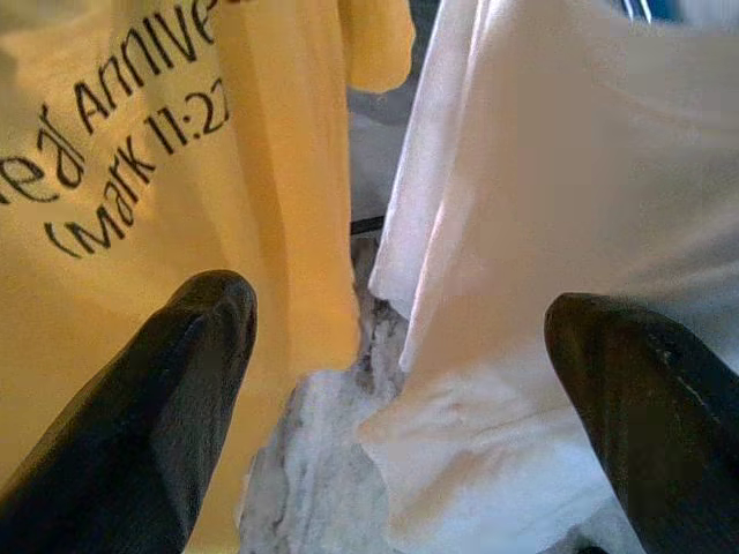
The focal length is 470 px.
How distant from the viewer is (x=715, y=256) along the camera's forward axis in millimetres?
85

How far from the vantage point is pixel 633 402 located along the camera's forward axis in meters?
0.07

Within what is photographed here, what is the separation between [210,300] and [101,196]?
17.0cm

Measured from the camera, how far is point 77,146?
0.20 metres

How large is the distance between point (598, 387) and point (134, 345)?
77 millimetres

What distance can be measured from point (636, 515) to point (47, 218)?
0.22 meters

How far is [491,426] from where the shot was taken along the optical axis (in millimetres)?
126

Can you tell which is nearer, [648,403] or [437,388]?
[648,403]

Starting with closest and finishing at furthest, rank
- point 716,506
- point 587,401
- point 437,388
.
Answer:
point 716,506, point 587,401, point 437,388

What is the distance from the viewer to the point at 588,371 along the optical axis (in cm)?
8.7

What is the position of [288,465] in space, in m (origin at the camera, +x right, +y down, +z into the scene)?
(-0.136, 0.290, 0.733)

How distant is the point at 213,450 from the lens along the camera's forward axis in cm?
8.1

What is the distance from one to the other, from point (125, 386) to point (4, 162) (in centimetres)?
16.0

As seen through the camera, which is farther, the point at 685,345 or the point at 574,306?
the point at 574,306

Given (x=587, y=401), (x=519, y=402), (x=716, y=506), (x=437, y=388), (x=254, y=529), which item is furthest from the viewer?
(x=254, y=529)

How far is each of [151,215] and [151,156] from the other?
3.0cm

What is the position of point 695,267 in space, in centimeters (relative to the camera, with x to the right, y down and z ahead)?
(6.0, -0.2, 8.8)

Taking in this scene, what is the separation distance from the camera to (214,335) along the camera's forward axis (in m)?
0.08

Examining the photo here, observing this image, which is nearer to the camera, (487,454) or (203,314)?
(203,314)

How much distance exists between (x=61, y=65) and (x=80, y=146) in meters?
0.04

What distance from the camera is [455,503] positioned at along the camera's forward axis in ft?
0.47

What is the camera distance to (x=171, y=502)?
0.07 meters

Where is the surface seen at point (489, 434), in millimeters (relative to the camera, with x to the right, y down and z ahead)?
(31, 42, 126)
